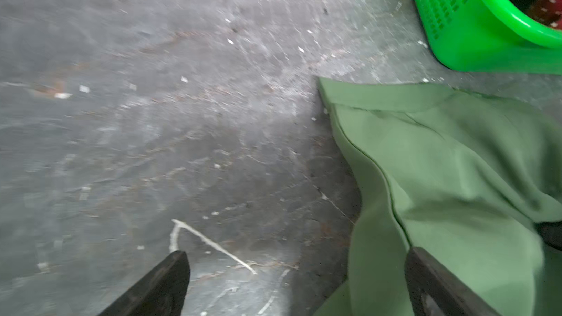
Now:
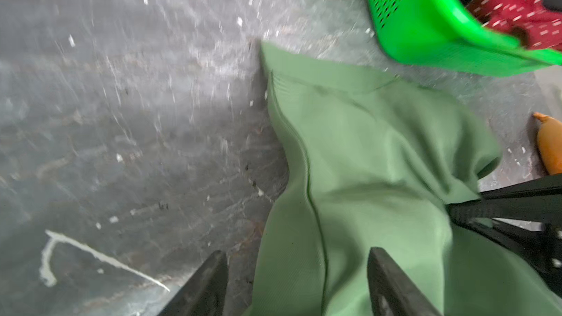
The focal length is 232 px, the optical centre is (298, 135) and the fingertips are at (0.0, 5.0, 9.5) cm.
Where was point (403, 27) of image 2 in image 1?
[458, 37]
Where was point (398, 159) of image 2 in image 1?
[473, 176]
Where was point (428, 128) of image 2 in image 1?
[502, 141]
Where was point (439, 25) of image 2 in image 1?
[500, 32]
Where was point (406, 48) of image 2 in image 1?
[463, 56]
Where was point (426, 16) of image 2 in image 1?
[484, 24]
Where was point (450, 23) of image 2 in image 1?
[512, 28]
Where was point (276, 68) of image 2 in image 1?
[337, 101]
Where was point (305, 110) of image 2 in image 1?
[370, 135]
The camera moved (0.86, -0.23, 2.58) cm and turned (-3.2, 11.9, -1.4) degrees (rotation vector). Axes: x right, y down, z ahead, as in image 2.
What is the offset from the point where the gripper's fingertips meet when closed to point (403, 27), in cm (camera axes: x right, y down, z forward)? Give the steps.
Same point in image 1: (458, 37)
Lens distortion: small
With the camera's turn undone = (458, 37) rotated by (3.2, -11.9, 1.4) degrees = (400, 36)
Parallax in y = 36 - 27 = 9 px, too small to triangulate
Depth ≈ 24.9 cm
Right of the camera ≈ 11.2 cm
Down from the camera ≈ -10.9 cm
From the fingertips = (right, down, depth) - fingertips = (11.2, -10.9, 24.9) - (0.0, 5.0, 9.5) = (11.2, -15.9, 15.4) cm
Between the fingers? no
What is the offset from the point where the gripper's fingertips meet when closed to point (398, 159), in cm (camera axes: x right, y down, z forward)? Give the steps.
Same point in image 1: (473, 176)
Lens distortion: small
With the camera's turn undone = (473, 176) rotated by (3.2, -11.9, 1.4) degrees = (405, 162)
Parallax in x = 405 - 398 = 7 px, too small to triangulate
Depth ≈ 20.2 cm
Right of the camera = (x - centre x) · depth / focal length = (398 - 298) · 20.2 / 232 = 8.7 cm
Down from the camera = (y - centre y) · depth / focal length = (159 - 135) · 20.2 / 232 = 2.1 cm
From the fingertips = (right, down, depth) - fingertips = (8.7, 2.1, 20.2) - (0.0, 5.0, 9.5) = (8.7, -2.9, 10.7) cm
Between the fingers? no
